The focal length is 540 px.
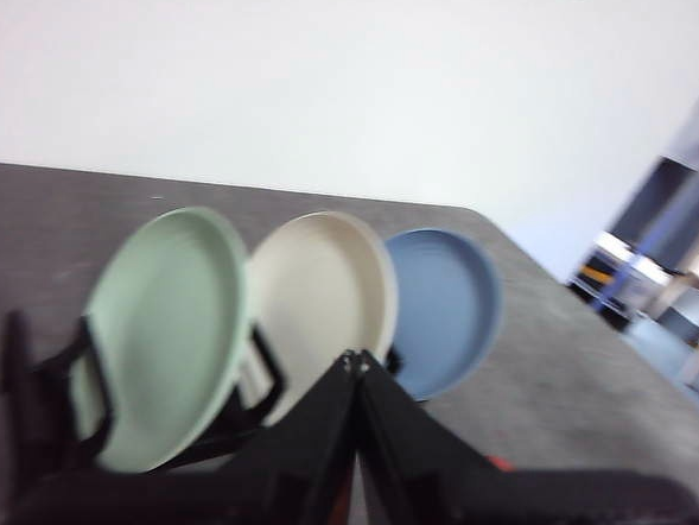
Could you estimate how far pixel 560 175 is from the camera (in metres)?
1.268

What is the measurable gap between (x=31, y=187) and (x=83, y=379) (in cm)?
33.2

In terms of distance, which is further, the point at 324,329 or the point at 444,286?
the point at 444,286

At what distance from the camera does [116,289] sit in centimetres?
46.4

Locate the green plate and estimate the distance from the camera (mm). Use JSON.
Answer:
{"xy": [163, 329], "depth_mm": 439}

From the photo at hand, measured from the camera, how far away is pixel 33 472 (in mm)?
371

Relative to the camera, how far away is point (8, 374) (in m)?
0.415

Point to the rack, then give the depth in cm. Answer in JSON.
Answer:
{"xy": [51, 400], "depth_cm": 42.4}

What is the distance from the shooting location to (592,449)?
676 millimetres

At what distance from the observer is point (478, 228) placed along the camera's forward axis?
1135mm

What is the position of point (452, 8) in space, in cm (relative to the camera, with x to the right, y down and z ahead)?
(16.2, -39.9, 84.7)

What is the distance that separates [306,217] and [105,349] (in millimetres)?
214

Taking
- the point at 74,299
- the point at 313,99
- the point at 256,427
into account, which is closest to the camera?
the point at 256,427

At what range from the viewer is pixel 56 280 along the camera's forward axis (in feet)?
1.821

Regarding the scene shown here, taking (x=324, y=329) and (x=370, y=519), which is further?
(x=324, y=329)

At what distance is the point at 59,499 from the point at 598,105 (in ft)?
4.291

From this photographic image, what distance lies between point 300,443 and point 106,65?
0.689 meters

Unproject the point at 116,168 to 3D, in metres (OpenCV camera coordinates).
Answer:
(-0.320, -0.130, 0.748)

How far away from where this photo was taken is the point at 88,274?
0.580 meters
